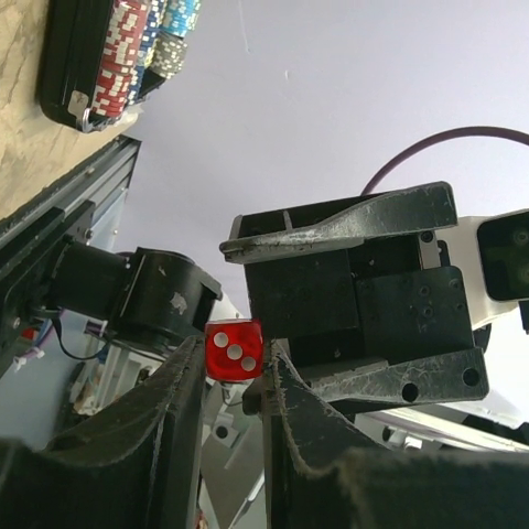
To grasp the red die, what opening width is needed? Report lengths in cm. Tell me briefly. 1.6cm wide.
